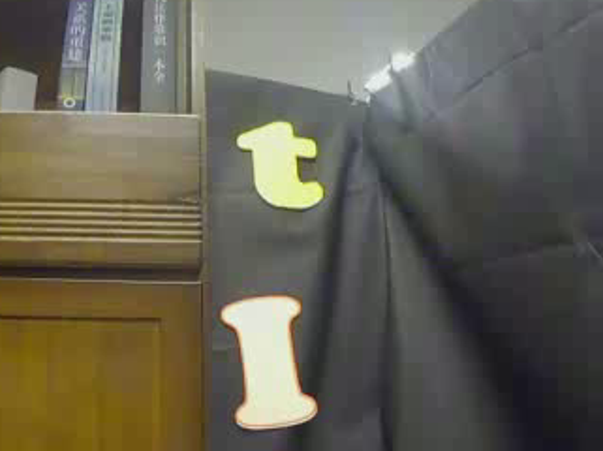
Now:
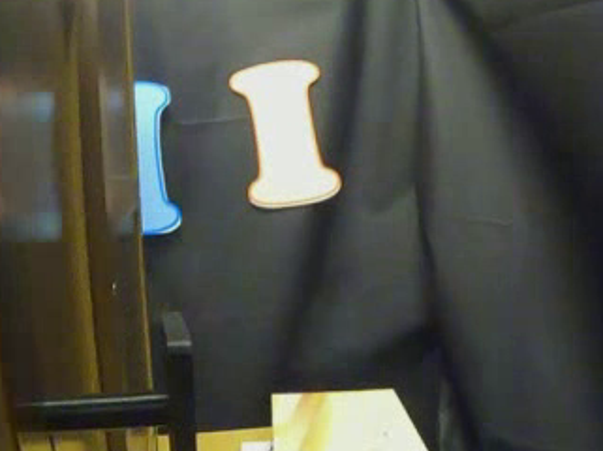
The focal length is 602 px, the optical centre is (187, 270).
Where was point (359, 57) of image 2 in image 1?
[334, 291]
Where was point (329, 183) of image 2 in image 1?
[306, 408]
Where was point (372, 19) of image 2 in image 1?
[347, 254]
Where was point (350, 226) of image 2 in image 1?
[321, 443]
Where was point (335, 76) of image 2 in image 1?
[313, 310]
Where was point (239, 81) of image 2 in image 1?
[230, 314]
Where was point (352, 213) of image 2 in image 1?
[322, 431]
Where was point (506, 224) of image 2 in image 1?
[464, 437]
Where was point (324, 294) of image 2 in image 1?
out of view
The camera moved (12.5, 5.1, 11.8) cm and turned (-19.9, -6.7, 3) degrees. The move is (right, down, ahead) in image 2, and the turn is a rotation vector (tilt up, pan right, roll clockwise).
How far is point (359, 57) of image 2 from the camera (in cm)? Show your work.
In image 1: (334, 291)
Lens distortion: too large to triangulate
Depth: about 108.9 cm
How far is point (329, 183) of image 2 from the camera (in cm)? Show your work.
In image 1: (306, 408)
Lens distortion: too large to triangulate
Depth: about 108.6 cm
